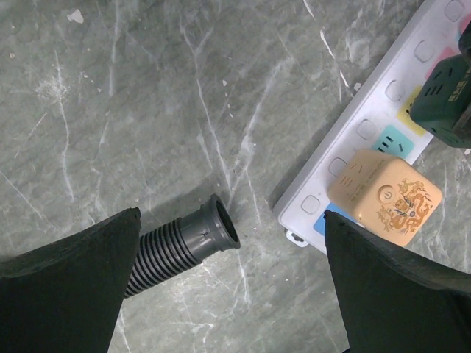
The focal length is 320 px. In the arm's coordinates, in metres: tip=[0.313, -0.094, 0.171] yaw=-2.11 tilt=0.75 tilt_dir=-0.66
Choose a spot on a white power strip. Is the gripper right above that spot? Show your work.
White power strip: at (374, 119)
Where the gripper would land: (219, 173)
Gap right in the picture ≈ 0.136 m
Gap up in the picture ≈ 0.052 m
Picture right, in the arm's axes = (cos(yaw), sin(yaw)) = (cos(-2.11), sin(-2.11)) = (-0.513, -0.858)
Picture up, in the arm's axes = (-sin(yaw), cos(yaw)) = (0.858, -0.513)
Move = gap right × picture right + gap up × picture up = 0.136 × (-0.513, -0.858) + 0.052 × (0.858, -0.513) = (-0.025, -0.143) m
Target = tip + move = (0.313, -0.094) + (-0.025, -0.143) = (0.288, -0.237) m
Distance to move = √((-0.025)² + (-0.143)²) = 0.145 m
Lined up (within 0.02 m)? 0.145 ≥ 0.02, so no
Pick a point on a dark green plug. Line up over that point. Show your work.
Dark green plug: at (447, 93)
Where the gripper would land: (219, 173)
Gap right in the picture ≈ 0.155 m
Gap up in the picture ≈ 0.068 m
Picture right, in the arm's axes = (cos(yaw), sin(yaw)) = (cos(-2.11), sin(-2.11)) = (-0.513, -0.858)
Picture up, in the arm's axes = (-sin(yaw), cos(yaw)) = (0.858, -0.513)
Move = gap right × picture right + gap up × picture up = 0.155 × (-0.513, -0.858) + 0.068 × (0.858, -0.513) = (-0.021, -0.168) m
Target = tip + move = (0.313, -0.094) + (-0.021, -0.168) = (0.292, -0.262) m
Distance to move = √((-0.021)² + (-0.168)²) = 0.169 m
Lined up already (within 0.02 m)? 0.169 ≥ 0.02, so no
